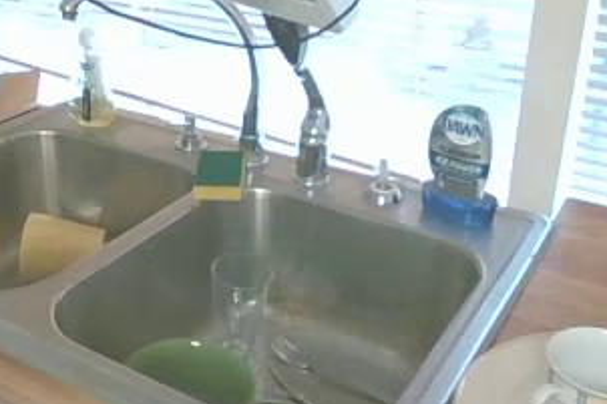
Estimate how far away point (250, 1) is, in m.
0.911
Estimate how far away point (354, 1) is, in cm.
83.7
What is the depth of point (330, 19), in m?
0.828
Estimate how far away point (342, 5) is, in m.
0.823
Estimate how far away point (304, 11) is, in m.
0.854
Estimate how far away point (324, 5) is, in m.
0.812
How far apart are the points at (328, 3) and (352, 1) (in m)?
0.039
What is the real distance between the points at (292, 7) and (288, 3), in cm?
0.6
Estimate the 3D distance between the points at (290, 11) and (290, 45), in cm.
7.5
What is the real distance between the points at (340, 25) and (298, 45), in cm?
11.3
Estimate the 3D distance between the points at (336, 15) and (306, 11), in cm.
4.3
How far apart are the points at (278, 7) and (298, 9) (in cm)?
3.1
